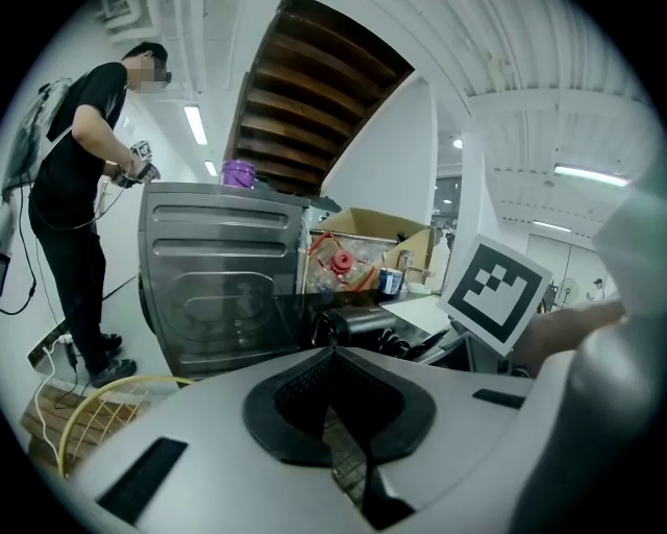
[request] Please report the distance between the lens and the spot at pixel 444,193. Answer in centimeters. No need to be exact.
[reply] 316
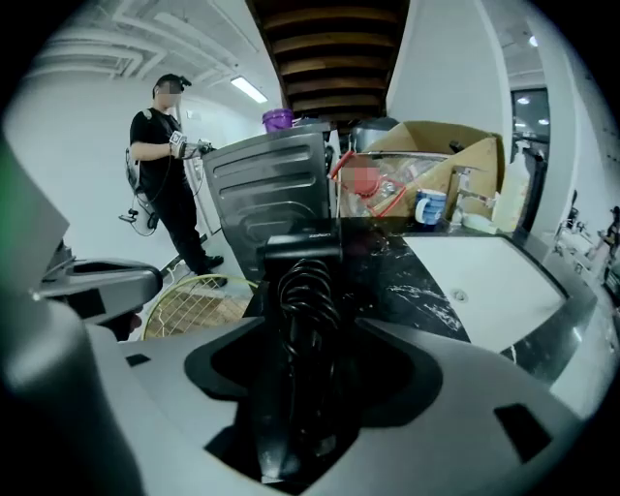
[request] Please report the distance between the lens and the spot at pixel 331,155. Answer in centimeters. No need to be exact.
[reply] 49
